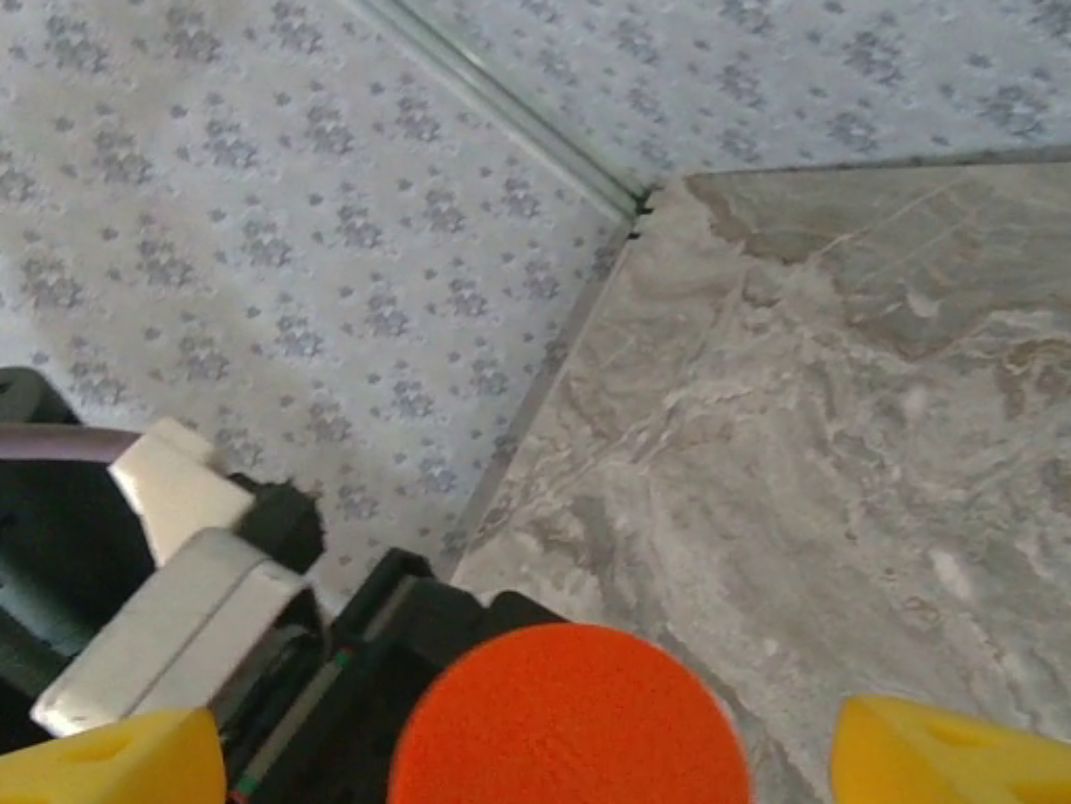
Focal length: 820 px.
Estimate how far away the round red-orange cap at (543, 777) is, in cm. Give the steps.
Physical size: about 4.9 cm
Edges: (390, 777), (746, 777)
Size in the image = 746 - 390 = 356 px
Depth = focal length * physical size / size in the image = 820 * 4.9 / 356 = 11.3 cm
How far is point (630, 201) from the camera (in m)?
0.87
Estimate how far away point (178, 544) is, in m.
0.15
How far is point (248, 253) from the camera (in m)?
0.72
